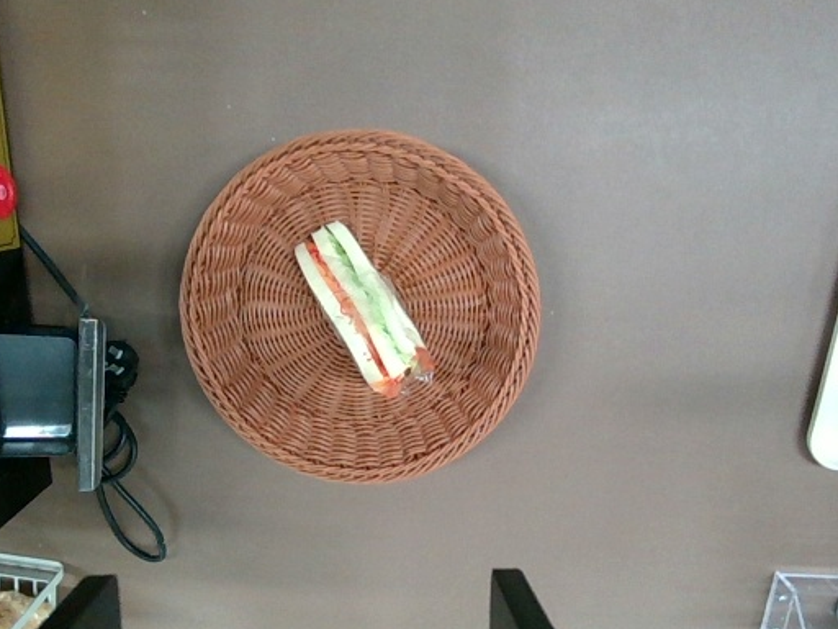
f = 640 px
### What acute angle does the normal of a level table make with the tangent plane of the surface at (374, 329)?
54°

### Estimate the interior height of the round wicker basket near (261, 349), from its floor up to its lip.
0.044 m

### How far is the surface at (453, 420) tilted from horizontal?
51°

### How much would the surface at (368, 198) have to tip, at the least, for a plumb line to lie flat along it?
90°

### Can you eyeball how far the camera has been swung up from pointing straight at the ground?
12°

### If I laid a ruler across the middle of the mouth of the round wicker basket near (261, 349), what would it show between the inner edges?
0.276 m

